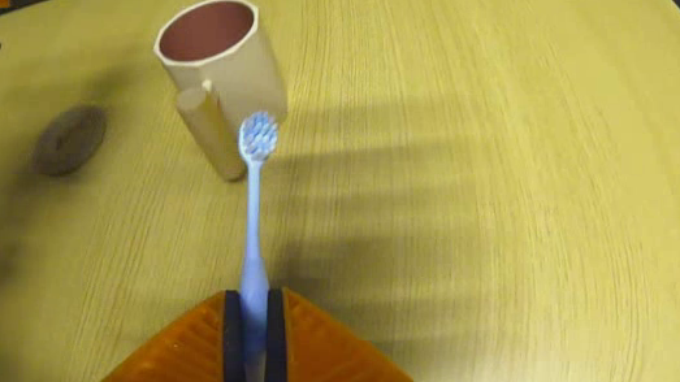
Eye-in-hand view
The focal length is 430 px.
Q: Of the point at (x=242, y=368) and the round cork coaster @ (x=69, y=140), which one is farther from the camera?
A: round cork coaster @ (x=69, y=140)
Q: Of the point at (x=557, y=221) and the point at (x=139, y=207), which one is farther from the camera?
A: point at (x=139, y=207)
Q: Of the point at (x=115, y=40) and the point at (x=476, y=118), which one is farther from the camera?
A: point at (x=115, y=40)
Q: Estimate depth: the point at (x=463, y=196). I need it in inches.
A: 11.3
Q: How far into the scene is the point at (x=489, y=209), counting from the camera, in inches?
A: 11.0
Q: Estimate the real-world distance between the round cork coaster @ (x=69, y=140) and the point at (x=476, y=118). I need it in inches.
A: 15.2
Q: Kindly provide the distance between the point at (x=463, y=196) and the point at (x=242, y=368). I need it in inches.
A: 8.8
